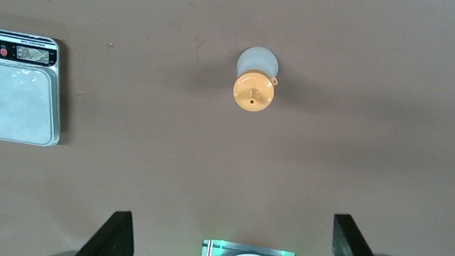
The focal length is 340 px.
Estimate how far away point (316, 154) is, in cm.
64.2
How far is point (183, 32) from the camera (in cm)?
58.2
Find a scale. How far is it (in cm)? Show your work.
Location: (15, 64)
Endpoints: (16, 33), (16, 141)
Size in the image = 141 - 33 = 108 px
Physical size ≈ 19.5 cm
Distance = focal length * physical size / size in the image = 340 * 19.5 / 108 = 61.4 cm
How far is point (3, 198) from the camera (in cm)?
69.5
